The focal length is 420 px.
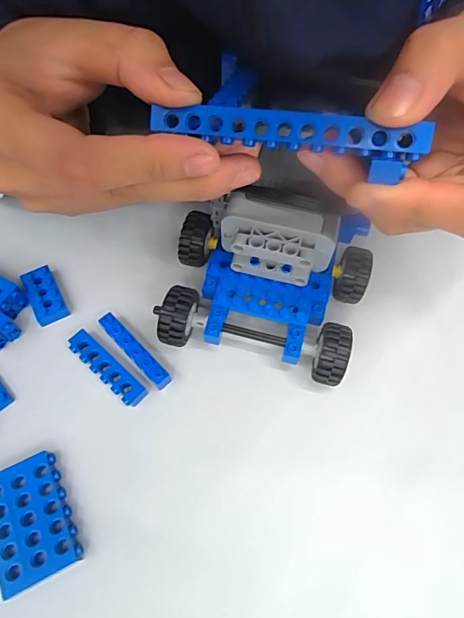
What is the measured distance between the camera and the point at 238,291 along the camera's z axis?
21.2 centimetres

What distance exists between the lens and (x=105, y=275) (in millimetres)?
239

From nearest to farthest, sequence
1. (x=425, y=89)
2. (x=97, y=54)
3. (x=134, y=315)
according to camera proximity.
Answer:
(x=425, y=89), (x=97, y=54), (x=134, y=315)

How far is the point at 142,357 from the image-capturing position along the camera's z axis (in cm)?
21.3

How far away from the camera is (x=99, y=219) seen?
25.5cm

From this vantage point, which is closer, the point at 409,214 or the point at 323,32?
the point at 409,214

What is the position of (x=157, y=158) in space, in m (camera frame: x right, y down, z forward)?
(-0.025, -0.049, 0.138)

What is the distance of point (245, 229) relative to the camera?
19.9 cm

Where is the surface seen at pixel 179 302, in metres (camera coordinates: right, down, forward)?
(-0.025, -0.003, 0.199)

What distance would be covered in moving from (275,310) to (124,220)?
113 mm

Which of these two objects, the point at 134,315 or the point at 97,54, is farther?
the point at 134,315

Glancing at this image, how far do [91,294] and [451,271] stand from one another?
20.9cm

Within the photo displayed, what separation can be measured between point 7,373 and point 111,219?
0.344 ft

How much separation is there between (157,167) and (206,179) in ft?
0.073

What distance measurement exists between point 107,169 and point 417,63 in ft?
0.332

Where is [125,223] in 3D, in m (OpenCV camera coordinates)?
(-0.065, -0.052, 0.255)

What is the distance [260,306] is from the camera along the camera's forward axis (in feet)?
0.687

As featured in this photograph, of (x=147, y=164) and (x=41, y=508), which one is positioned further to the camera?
(x=41, y=508)

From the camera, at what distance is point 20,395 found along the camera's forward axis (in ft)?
0.679

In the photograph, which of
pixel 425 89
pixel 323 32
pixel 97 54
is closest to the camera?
pixel 425 89

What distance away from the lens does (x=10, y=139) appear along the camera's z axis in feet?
0.450

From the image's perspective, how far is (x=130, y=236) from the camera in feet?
0.826
